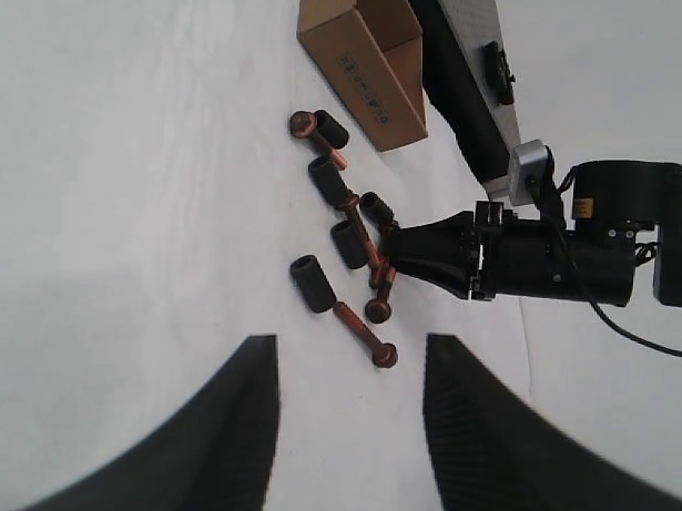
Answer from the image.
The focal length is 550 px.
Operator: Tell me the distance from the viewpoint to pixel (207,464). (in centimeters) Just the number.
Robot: 7.2
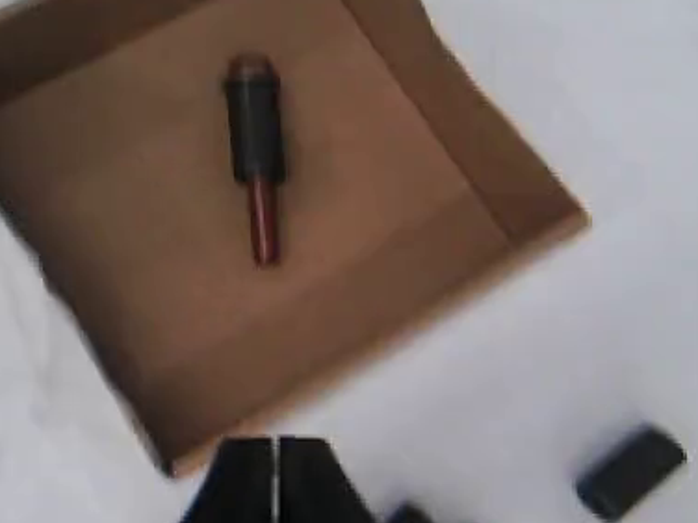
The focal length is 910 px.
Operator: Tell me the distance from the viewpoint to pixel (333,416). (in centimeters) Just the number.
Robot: 30.7
